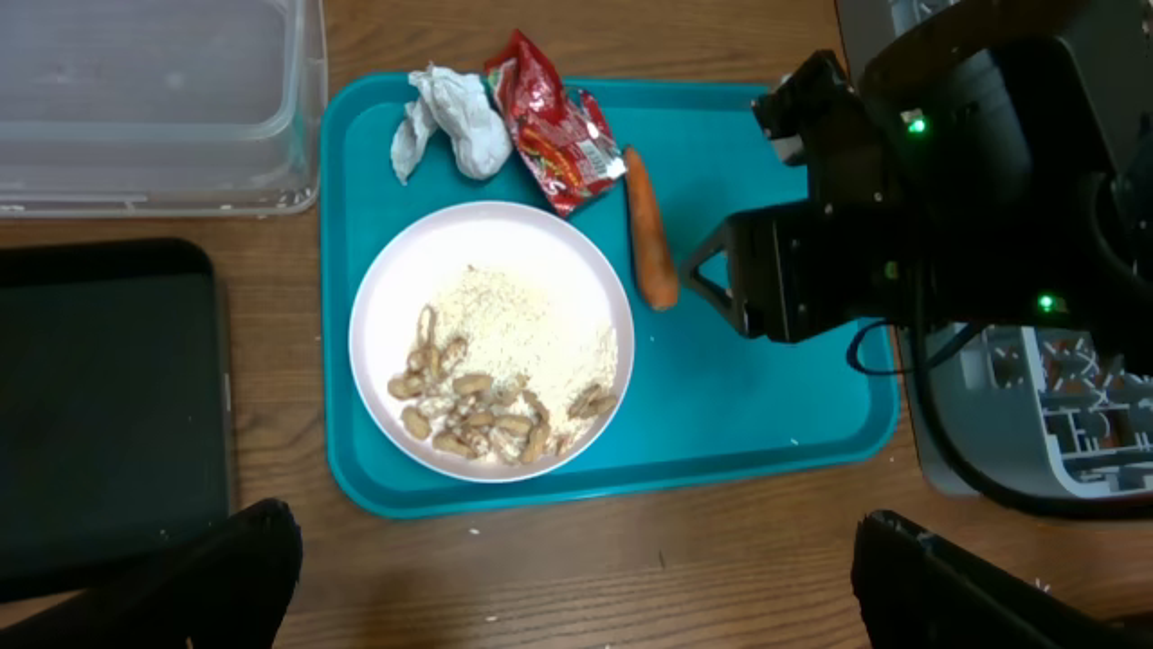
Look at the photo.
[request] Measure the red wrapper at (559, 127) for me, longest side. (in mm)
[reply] ~121 millimetres
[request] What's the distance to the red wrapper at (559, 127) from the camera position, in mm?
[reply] ~428 millimetres
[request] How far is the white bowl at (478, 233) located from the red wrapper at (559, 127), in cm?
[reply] ~10.1 centimetres
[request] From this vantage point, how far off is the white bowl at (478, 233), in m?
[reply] ~0.404 metres
